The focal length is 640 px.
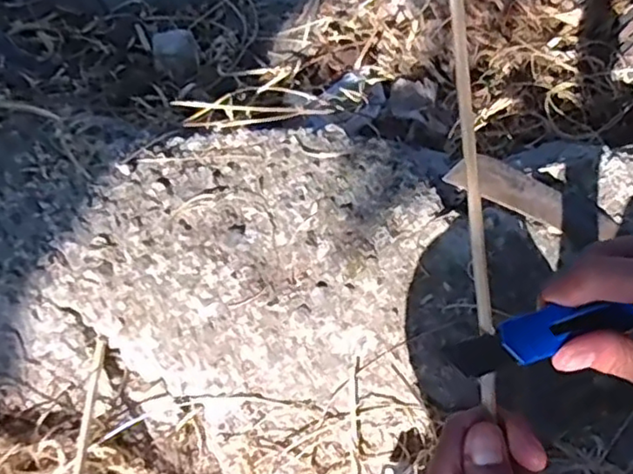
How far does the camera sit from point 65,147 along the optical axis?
2.817 feet

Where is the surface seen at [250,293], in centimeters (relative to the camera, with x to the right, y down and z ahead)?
(-6.8, 6.3, 73.8)

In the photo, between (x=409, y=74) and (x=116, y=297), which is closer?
(x=116, y=297)

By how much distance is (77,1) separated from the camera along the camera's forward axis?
49.92 inches

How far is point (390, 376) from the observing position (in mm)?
699

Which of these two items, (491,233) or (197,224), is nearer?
(491,233)

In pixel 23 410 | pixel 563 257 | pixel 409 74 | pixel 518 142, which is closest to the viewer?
pixel 563 257

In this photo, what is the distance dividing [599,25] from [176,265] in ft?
2.568

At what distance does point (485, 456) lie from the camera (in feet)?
0.868

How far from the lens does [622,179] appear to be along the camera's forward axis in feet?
2.302

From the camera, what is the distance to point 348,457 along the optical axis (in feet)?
2.305

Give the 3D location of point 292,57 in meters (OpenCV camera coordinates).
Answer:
(-0.033, -0.290, 1.074)

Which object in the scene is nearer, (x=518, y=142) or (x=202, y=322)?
(x=202, y=322)

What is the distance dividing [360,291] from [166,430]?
0.932 feet

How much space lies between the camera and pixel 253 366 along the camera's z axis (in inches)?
28.98

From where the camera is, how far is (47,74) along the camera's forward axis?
1.159 meters

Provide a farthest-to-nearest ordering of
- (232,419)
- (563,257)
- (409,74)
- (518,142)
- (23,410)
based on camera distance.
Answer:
1. (409,74)
2. (518,142)
3. (23,410)
4. (232,419)
5. (563,257)

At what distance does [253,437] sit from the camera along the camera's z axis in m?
0.734

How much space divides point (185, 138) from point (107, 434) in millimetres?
368

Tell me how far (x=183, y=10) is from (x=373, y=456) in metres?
0.875

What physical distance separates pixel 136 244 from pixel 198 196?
88mm

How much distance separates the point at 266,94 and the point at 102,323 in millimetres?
399

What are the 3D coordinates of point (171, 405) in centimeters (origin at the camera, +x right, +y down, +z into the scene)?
(-16.2, 19.7, 79.2)
